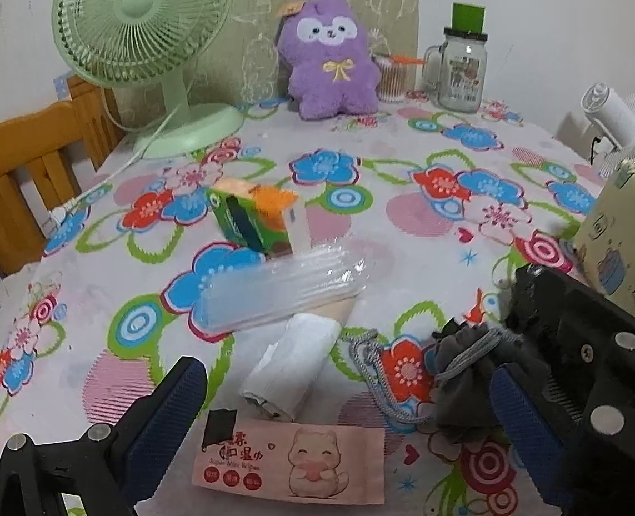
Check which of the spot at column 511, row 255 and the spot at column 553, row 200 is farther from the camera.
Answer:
spot at column 553, row 200
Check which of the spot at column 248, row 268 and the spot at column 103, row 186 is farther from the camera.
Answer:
spot at column 103, row 186
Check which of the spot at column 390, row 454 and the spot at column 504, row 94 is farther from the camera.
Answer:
spot at column 504, row 94
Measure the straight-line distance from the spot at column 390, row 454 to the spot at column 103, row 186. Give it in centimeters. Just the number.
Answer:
43
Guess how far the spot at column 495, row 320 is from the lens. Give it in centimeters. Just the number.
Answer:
20
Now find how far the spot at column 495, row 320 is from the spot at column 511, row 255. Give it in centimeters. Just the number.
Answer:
7
